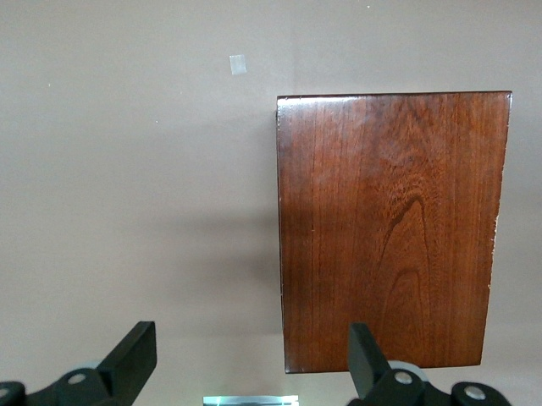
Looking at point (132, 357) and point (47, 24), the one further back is point (47, 24).
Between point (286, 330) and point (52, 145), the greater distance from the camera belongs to point (52, 145).
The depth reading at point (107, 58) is 533 mm.
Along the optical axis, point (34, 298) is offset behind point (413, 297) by 215 mm.
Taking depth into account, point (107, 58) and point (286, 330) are 506 mm apart.
